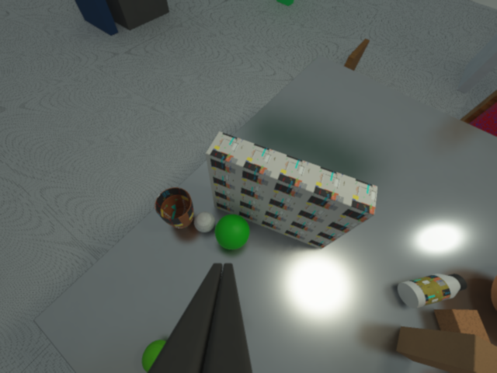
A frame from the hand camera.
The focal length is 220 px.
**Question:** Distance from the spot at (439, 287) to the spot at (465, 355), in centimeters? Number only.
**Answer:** 14.5

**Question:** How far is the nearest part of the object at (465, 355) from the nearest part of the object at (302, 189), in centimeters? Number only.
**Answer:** 18.8

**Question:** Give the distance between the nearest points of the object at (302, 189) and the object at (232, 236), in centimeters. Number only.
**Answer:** 1.2

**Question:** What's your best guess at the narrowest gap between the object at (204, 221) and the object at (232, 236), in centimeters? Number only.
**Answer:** 0.8

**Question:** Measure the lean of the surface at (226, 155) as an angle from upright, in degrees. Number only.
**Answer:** 90

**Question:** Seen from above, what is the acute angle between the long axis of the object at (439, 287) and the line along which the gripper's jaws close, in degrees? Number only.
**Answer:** 12

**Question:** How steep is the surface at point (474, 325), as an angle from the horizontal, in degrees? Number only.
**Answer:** 0

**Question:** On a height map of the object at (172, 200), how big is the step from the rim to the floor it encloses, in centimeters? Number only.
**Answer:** 7.6

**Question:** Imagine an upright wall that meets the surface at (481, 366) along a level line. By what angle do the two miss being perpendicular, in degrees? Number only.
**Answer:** 0

